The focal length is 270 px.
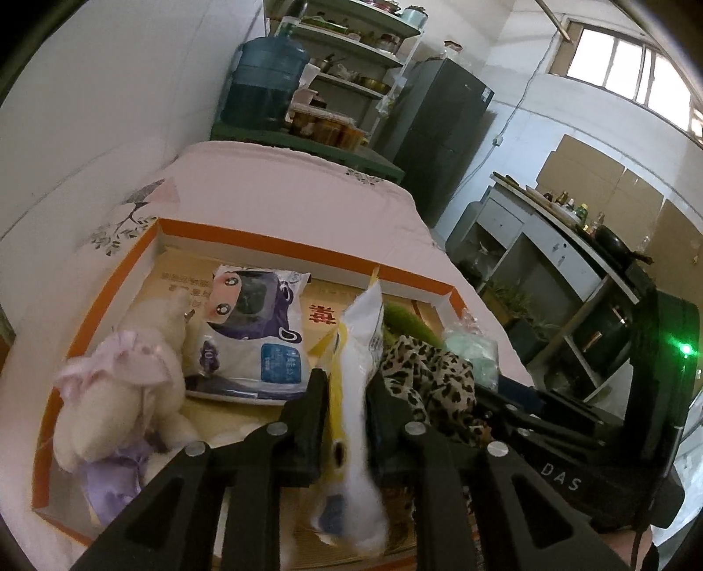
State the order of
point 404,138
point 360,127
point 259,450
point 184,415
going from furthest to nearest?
point 360,127, point 404,138, point 184,415, point 259,450

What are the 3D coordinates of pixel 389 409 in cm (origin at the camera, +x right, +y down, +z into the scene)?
(1.4, 3.4, 8.5)

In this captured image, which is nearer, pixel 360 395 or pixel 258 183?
pixel 360 395

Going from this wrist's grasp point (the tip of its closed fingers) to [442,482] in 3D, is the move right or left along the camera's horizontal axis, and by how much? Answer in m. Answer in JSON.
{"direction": "right", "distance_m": 0.023}

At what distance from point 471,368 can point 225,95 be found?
111.2cm

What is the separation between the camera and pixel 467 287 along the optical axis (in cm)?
39.5

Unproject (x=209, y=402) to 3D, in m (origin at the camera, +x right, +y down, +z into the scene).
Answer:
(-0.076, 0.053, 0.127)

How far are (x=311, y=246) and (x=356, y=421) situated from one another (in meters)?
0.172

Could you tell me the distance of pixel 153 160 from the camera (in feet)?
1.064

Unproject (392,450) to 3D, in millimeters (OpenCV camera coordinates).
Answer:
(13, 42, 69)

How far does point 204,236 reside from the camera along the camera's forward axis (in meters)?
0.195

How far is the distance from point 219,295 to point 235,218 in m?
0.177

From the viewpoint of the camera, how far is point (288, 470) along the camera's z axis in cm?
6.2

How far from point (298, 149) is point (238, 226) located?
0.821 metres

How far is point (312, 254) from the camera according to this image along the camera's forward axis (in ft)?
0.742

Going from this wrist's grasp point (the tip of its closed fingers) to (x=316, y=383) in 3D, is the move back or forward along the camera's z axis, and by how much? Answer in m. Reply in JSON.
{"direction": "back", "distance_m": 0.035}

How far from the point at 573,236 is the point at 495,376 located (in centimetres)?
113.6

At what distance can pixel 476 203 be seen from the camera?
1574mm

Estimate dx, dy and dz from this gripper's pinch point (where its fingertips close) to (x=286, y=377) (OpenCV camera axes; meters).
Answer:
(-0.031, 0.001, 0.001)

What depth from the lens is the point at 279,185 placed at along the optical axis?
398 mm

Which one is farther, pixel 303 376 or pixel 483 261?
pixel 483 261

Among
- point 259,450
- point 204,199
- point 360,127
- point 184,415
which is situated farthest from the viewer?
point 360,127

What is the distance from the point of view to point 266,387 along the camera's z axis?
128mm

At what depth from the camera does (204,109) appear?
20.88 inches

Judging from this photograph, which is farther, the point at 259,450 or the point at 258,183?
the point at 258,183

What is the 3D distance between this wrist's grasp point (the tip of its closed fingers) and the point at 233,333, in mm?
64

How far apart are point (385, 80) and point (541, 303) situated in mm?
2121
